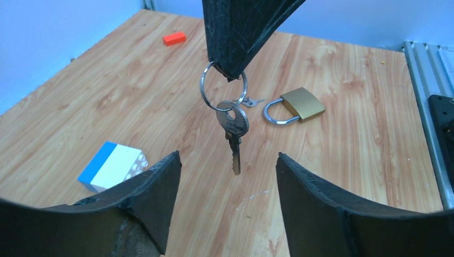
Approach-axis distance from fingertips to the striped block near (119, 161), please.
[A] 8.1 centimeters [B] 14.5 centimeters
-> A
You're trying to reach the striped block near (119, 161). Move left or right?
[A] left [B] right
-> A
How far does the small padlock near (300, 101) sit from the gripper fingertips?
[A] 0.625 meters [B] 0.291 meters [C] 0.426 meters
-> B
